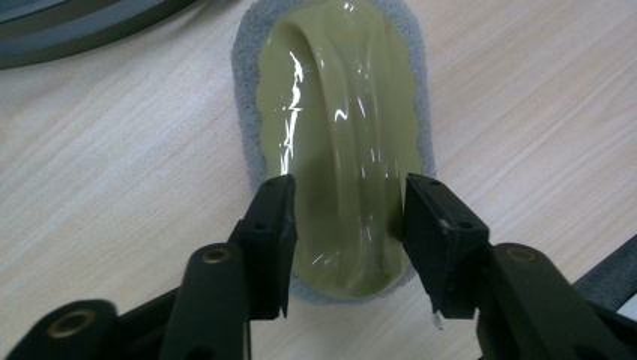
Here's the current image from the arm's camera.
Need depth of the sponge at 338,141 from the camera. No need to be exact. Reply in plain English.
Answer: Around 10 cm.
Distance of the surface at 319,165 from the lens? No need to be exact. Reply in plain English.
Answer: Its depth is about 11 cm.
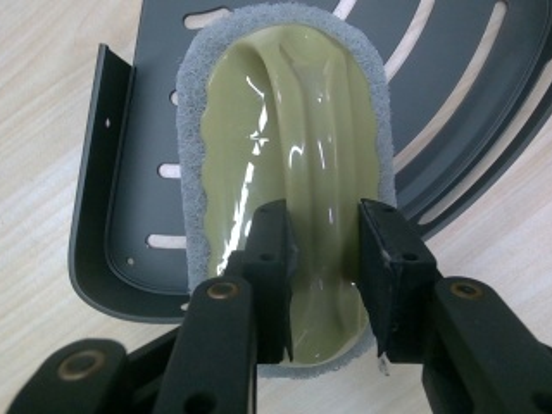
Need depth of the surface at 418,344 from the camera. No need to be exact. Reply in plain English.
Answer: Around 8 cm.
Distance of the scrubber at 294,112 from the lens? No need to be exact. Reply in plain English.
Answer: Its depth is about 10 cm.
